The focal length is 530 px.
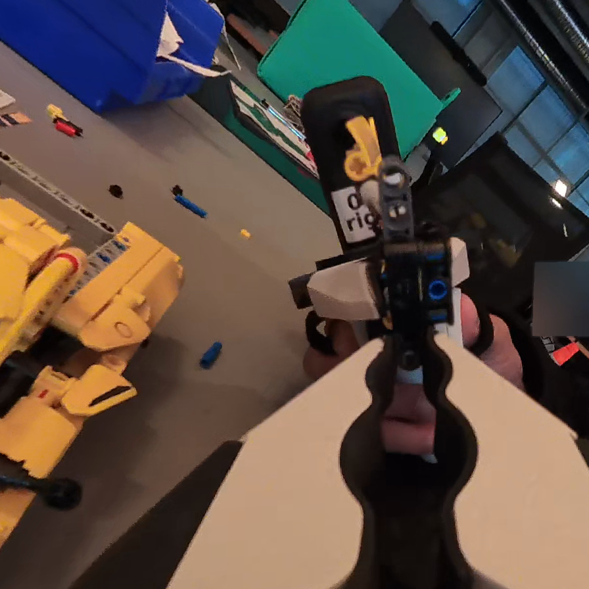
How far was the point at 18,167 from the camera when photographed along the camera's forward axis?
24.3 cm

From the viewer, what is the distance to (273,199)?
643mm

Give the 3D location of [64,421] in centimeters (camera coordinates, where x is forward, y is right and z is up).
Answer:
(15.5, -5.8, -3.6)

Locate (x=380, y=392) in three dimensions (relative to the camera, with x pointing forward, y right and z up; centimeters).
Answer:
(11.3, 1.9, -2.2)

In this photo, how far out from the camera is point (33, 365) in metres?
0.164

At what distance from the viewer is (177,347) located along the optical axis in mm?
290

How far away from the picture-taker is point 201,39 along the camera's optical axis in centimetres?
63.4

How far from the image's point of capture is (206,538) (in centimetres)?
7.6

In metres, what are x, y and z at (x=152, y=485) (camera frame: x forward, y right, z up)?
(0.205, -0.051, -0.073)

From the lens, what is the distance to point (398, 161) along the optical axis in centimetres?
14.1

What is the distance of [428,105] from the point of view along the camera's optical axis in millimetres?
1356

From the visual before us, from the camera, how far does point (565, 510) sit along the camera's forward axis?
69mm
